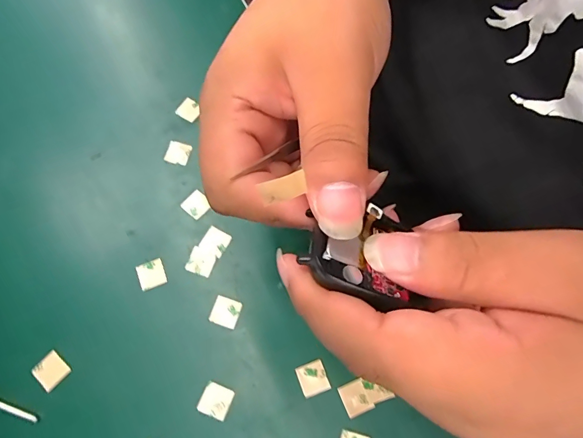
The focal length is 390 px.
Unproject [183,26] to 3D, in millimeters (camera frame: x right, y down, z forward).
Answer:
(-126, -225, 456)

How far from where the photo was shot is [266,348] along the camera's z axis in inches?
8.68

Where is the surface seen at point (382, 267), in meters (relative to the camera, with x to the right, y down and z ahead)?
(0.030, 0.016, 0.128)

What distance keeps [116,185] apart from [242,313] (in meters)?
0.120

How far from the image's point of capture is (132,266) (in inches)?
9.34

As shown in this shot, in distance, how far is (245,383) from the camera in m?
0.214

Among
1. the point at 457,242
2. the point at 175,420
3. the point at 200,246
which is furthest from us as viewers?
the point at 200,246

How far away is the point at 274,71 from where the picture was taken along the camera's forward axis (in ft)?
0.476

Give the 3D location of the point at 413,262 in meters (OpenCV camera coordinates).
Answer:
(0.040, 0.014, 0.127)

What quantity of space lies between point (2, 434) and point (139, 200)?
5.66 inches

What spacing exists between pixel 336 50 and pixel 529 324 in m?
0.106

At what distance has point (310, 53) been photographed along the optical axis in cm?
13.8

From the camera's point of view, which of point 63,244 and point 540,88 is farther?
point 63,244

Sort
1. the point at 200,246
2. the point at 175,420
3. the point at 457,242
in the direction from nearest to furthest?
1. the point at 457,242
2. the point at 175,420
3. the point at 200,246

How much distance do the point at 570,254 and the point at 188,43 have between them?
1.506 feet

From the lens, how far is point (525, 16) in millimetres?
210

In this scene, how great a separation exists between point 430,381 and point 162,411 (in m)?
0.158

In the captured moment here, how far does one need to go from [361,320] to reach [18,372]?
20.3 centimetres

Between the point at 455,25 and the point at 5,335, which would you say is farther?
the point at 455,25

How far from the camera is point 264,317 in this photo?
0.745ft

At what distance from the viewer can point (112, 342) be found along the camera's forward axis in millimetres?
222

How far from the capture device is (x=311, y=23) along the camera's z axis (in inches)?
5.54

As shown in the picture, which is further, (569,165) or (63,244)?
(63,244)
